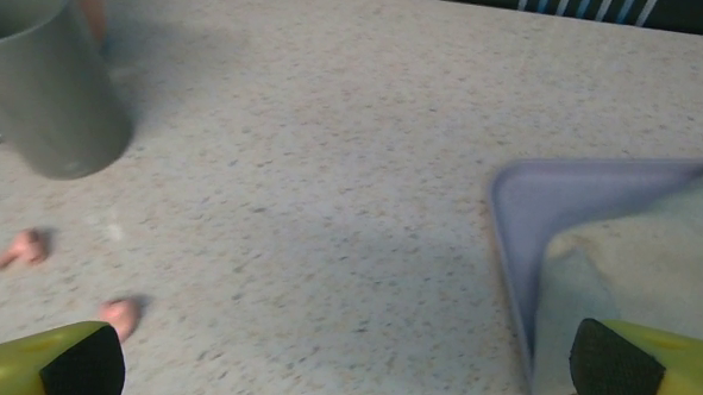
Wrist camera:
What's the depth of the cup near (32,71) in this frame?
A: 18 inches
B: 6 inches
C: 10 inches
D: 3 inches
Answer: C
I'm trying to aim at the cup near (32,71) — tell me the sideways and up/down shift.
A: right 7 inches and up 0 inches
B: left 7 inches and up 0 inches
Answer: B
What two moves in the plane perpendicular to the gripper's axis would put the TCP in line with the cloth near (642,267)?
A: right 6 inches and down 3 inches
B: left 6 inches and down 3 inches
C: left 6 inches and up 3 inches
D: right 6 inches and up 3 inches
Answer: A
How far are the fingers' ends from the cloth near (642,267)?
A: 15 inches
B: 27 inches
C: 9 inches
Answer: C
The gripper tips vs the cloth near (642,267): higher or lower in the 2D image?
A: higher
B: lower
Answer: B
